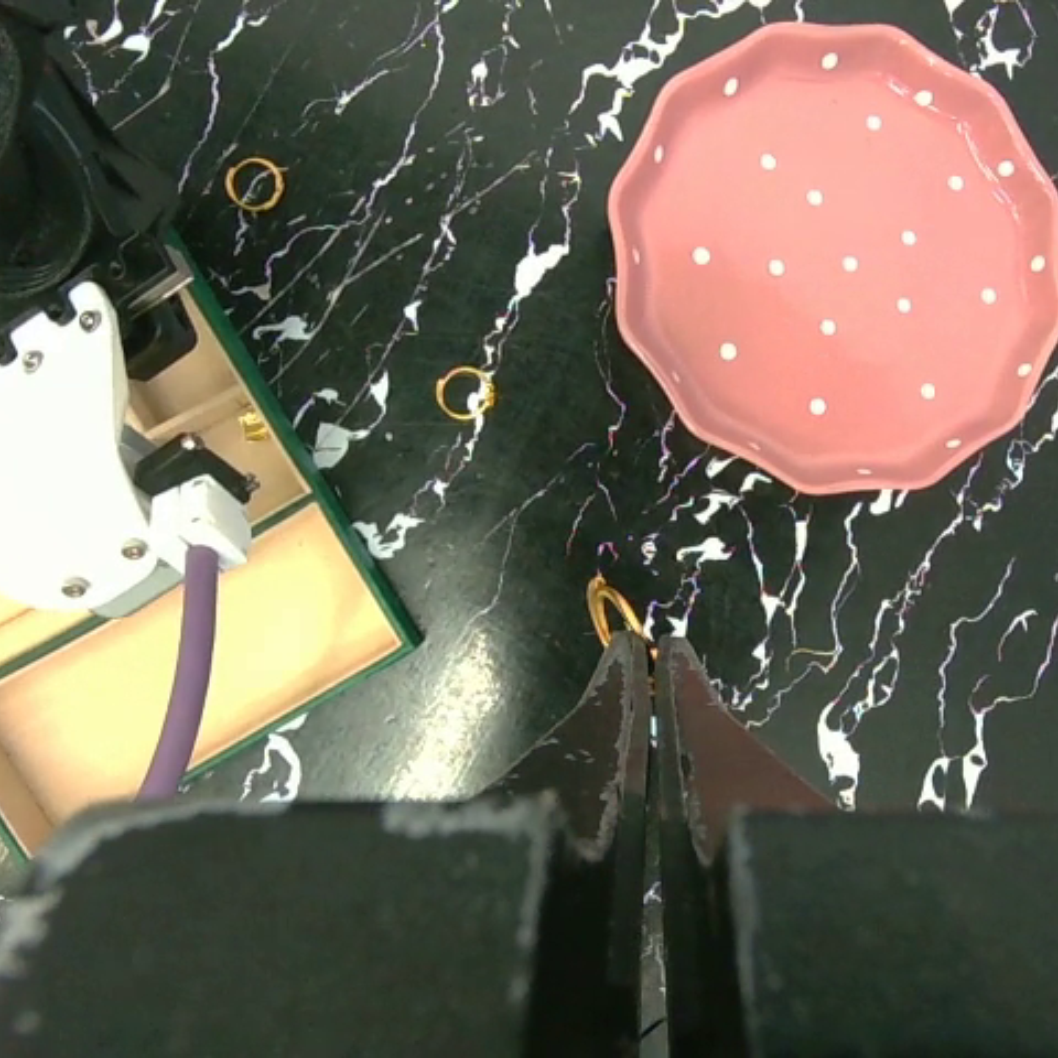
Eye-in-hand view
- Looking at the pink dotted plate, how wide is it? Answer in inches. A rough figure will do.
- around 8 inches
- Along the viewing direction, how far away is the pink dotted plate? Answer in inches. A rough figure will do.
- around 14 inches
